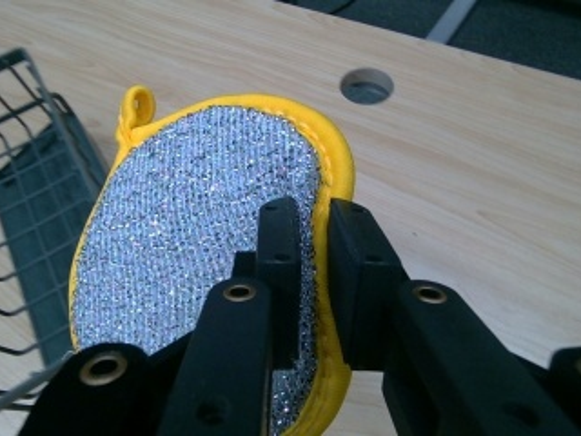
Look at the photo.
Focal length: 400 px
> Compared to point 276,238, how much farther from the lens is point 253,86?
0.294 m, approximately.
> Say the depth of point 262,79.
Somewhere near 0.382 m.
> how far away is point 456,282 from the camera in this shot
Around 0.271 m.
